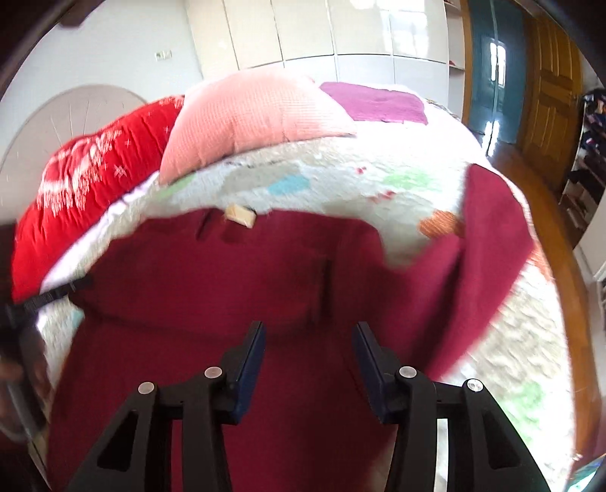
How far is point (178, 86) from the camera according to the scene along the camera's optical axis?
4.396ft

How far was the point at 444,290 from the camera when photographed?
0.467ft

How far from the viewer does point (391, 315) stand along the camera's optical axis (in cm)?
14.0

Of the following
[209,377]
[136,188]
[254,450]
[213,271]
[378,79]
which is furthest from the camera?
[378,79]

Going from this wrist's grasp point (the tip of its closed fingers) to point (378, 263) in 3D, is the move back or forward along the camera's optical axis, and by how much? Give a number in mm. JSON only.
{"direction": "forward", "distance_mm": 41}

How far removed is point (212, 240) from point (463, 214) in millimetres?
297

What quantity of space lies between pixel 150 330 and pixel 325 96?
0.489m

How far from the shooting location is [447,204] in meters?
0.243

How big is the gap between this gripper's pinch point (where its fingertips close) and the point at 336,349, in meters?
0.033

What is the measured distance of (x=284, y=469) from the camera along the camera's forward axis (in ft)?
0.348

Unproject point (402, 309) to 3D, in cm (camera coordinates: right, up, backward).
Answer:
(6.3, -2.6, -13.9)

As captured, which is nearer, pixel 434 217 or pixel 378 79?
pixel 434 217

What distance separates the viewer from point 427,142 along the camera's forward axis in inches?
14.74

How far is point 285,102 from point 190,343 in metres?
0.424

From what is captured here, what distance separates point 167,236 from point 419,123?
0.588 metres

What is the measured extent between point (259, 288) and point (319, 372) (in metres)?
0.083

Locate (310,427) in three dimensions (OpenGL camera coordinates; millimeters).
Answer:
(4, -100, -122)

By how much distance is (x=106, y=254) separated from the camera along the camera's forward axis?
23.6cm

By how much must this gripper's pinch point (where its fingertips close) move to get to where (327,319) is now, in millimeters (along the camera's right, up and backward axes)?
(16, 0, -33)

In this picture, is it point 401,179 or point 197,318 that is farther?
point 401,179

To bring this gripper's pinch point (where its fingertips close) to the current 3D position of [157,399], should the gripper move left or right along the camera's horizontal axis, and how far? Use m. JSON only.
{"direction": "left", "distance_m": 0.050}

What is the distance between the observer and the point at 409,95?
575mm

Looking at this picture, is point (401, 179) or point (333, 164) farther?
point (333, 164)

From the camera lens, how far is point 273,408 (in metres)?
0.132

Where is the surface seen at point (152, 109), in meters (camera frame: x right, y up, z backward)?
(-0.463, 0.487, -0.476)

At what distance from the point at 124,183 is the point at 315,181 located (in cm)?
50.7

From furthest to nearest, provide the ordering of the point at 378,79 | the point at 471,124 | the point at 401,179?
the point at 471,124 → the point at 378,79 → the point at 401,179
